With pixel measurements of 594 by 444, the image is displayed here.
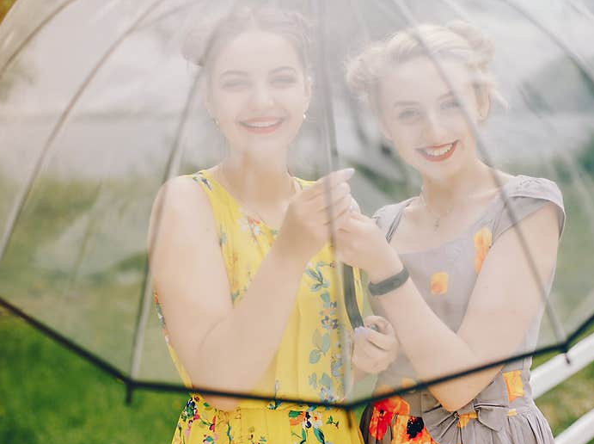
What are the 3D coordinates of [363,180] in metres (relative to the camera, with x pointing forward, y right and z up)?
(1.33, 0.11, 0.07)

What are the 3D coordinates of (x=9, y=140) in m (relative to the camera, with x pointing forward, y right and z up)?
(1.54, -0.54, 0.15)

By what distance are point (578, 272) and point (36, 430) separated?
343cm

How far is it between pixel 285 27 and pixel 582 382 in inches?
201

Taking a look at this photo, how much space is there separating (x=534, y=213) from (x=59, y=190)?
0.85 m

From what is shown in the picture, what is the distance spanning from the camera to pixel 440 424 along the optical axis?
163cm

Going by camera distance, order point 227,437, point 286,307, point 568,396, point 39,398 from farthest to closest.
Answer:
point 568,396 → point 39,398 → point 227,437 → point 286,307

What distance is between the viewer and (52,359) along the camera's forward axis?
15.7 ft

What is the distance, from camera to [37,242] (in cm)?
150

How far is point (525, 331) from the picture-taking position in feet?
4.61

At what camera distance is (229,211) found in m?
1.45

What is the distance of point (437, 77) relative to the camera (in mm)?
1324

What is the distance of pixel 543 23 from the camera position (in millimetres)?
1395

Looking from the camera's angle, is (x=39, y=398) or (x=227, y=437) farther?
(x=39, y=398)

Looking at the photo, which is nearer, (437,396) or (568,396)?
(437,396)

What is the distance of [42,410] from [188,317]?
3280 mm

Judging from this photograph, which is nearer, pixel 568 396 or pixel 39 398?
pixel 39 398

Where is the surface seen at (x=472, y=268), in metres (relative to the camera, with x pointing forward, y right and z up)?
(1.43, 0.31, -0.08)

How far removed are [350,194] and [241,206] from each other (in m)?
0.23

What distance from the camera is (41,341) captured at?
16.0 ft

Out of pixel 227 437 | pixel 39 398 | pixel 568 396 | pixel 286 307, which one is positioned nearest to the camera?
pixel 286 307

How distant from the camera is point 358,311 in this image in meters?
1.39

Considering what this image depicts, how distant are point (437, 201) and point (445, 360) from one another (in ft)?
0.92
